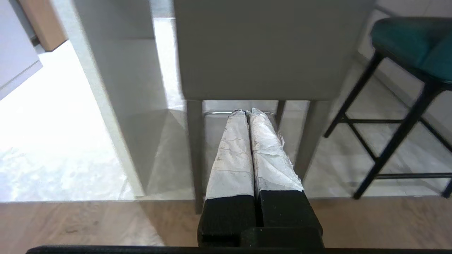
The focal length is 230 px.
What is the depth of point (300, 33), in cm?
44.0
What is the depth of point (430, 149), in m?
1.178
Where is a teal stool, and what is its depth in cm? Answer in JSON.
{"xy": [411, 40], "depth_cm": 68.1}
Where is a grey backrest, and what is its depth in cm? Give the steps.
Location: (267, 48)
Endpoints: (178, 50), (354, 50)
Size in pixels = 354 - 178 = 176 px
Physical size ~ 35.6 cm
Distance from the camera = focal length * physical size / size in pixels = 230 * 35.6 / 176 = 46.5 cm
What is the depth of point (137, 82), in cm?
84.1
